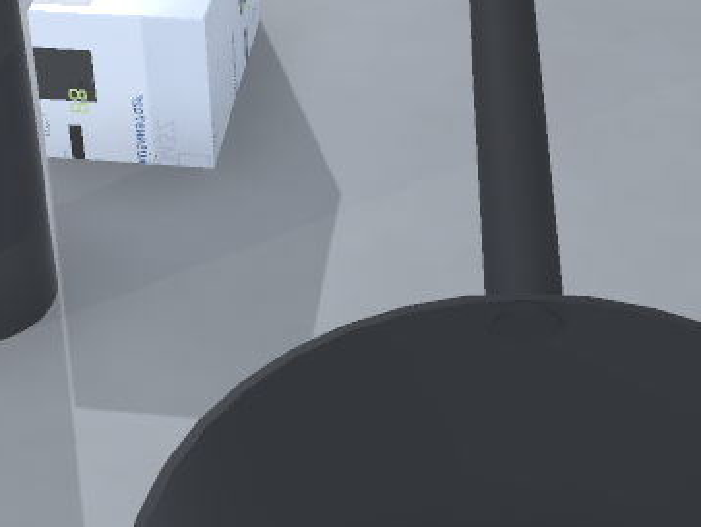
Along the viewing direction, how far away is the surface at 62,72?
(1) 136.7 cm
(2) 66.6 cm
(2)
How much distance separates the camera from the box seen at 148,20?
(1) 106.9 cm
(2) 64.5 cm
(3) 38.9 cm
(2)
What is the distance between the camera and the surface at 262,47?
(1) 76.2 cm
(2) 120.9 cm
(1)
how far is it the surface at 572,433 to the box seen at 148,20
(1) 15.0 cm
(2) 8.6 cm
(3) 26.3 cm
(3)
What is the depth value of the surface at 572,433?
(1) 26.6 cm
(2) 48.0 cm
(2)
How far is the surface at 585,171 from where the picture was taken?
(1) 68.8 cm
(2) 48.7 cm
(1)
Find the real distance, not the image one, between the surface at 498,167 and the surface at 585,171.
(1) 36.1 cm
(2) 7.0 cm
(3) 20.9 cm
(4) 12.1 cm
(3)
